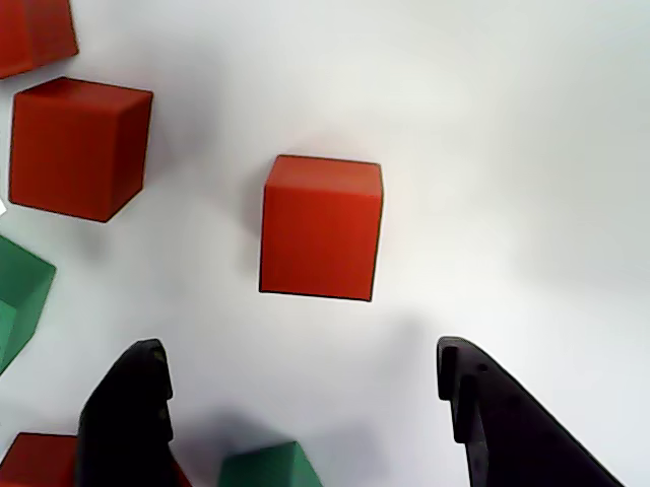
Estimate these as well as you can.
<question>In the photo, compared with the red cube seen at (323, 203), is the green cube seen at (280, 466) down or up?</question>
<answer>down</answer>
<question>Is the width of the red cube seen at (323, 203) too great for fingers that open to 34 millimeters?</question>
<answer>No.</answer>
